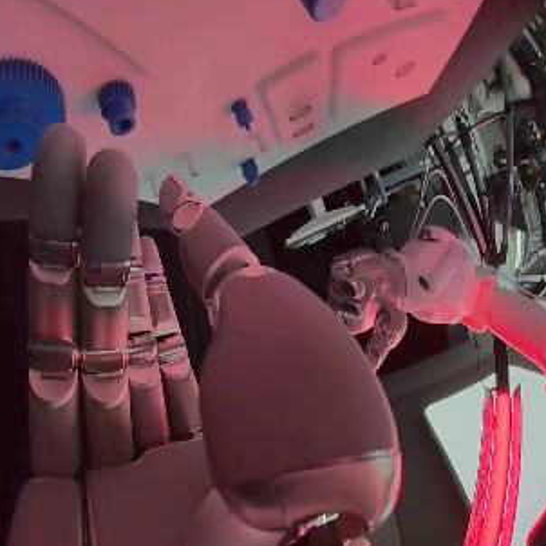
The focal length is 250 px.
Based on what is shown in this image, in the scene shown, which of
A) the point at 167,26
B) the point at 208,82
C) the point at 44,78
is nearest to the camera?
the point at 44,78

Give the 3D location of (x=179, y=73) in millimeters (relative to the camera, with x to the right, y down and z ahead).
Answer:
(-50, -99, 124)

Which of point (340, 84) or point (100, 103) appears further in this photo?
point (340, 84)

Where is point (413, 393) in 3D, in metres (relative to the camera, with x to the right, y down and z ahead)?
(1.634, 1.020, 2.467)

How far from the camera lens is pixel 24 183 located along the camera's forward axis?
4.58 inches

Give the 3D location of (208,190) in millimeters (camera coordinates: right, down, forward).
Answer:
(-83, -89, 313)

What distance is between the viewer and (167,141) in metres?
0.18

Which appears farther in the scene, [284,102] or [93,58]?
[284,102]

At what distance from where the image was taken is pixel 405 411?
2.34 metres

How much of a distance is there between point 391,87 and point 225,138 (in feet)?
0.65

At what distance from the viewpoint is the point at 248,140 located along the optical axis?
244 millimetres

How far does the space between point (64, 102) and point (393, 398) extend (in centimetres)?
310.4

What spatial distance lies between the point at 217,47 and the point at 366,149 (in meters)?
0.39

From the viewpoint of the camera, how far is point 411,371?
108.32 inches

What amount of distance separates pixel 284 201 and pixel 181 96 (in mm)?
445

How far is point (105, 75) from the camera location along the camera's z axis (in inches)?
3.66

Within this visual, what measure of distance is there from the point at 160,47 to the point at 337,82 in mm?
162

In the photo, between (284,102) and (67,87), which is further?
(284,102)

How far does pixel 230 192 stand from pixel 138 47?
27.3 cm

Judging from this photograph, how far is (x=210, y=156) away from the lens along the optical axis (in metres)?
0.24

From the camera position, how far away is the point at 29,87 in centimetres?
5.8

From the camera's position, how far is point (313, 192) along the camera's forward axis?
0.61 meters

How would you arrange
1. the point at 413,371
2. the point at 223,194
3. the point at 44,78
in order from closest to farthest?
the point at 44,78, the point at 223,194, the point at 413,371
